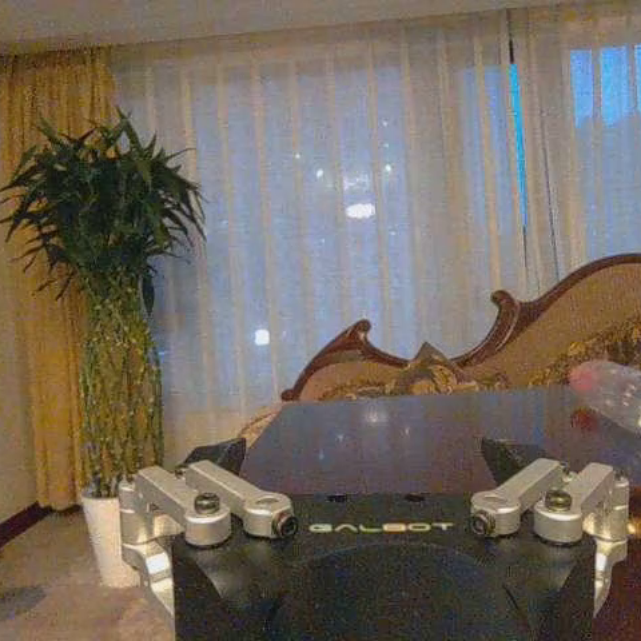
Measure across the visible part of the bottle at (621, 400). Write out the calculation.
Real size ≈ 6.5 cm
Opposite edges: (616, 423), (630, 367)
Size in the image = √((630 − 616)² + (423 − 367)²) = 58 px
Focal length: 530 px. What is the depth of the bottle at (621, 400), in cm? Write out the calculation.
Distance from the camera = focal length × real size ÷ size in the image = 530 × 6.5 ÷ 58 = 59.4 cm
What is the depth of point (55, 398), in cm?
263.7
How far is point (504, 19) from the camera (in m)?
2.678
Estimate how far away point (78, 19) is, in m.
2.295
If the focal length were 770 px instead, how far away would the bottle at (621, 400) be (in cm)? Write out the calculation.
Distance from the camera = focal length × real size ÷ size in the image = 770 × 6.5 ÷ 58 = 86.3 cm
